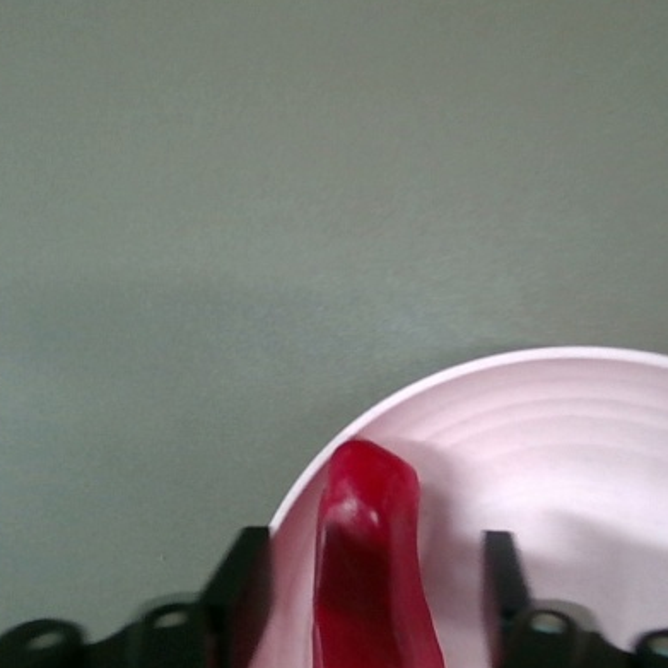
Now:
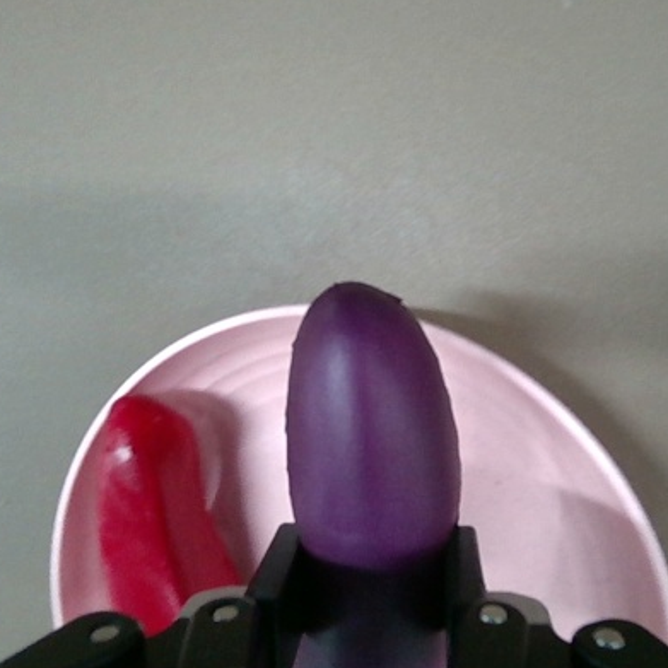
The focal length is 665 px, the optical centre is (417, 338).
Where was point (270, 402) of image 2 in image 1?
[497, 458]
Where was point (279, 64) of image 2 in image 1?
[521, 102]
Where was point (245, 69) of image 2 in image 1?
[483, 107]
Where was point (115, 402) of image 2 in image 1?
[336, 448]
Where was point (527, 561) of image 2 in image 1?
out of view
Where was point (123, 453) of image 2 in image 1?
[351, 503]
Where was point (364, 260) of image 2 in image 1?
[610, 307]
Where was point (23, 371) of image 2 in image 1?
[204, 413]
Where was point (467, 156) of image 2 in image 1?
out of view
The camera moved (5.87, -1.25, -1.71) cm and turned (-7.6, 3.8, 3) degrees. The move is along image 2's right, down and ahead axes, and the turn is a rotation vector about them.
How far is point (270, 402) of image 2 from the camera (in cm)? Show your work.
Same point in image 1: (497, 458)
Lens distortion: small
Without the rotation = (497, 458) rotated by (7.6, -3.8, -3) degrees = (455, 365)
Parallax in x = 455 − 270 = 185 px
Pixels from centre = 455 − 417 = 38 px
Depth = (focal length × move right − pixels from centre × move ahead) / parallax = (665 × 5.87 − 38 × (-1.71)) / 185 = (3903.55 − (-64.98)) / 185 = 3968.53 / 185 = 21.5 cm
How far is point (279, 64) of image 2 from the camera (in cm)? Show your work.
Same point in image 1: (521, 102)
Lens distortion: small
Without the rotation = (521, 102) rotated by (7.6, -3.8, -3) degrees = (465, -5)
Parallax in x = 465 − 279 = 186 px
Pixels from centre = 465 − 417 = 48 px
Depth = (focal length × move right − pixels from centre × move ahead) / parallax = (665 × 5.87 − 48 × (-1.71)) / 186 = (3903.55 − (-82.08)) / 186 = 3985.63 / 186 = 21.4 cm
